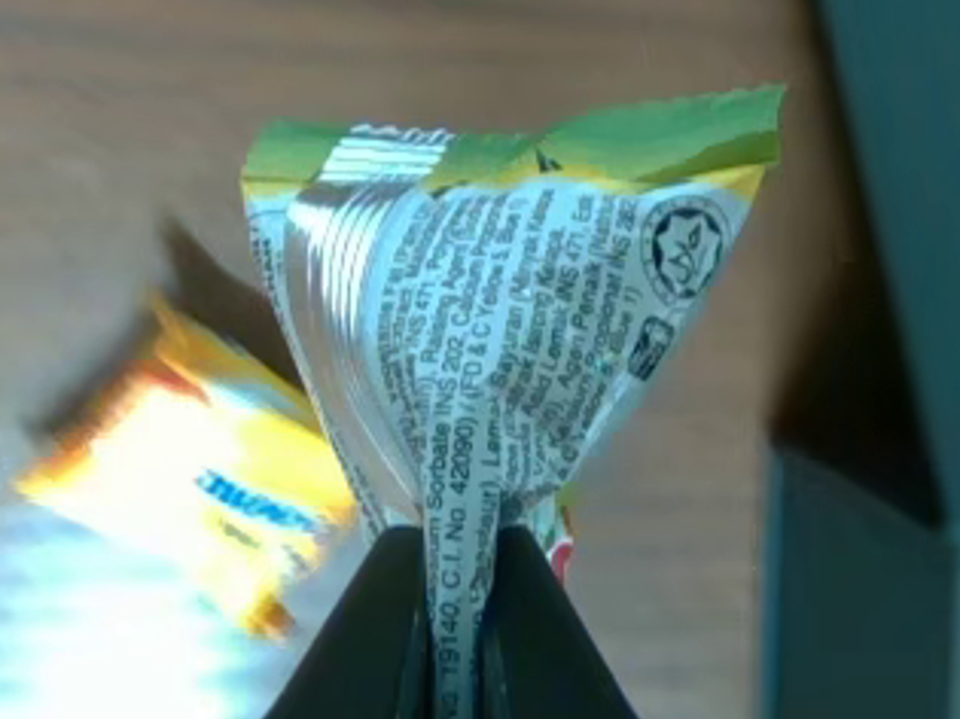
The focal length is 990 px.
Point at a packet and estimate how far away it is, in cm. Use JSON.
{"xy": [193, 470], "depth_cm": 22.1}
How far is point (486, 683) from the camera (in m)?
0.069
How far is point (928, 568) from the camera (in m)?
0.201
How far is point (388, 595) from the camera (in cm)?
7.7
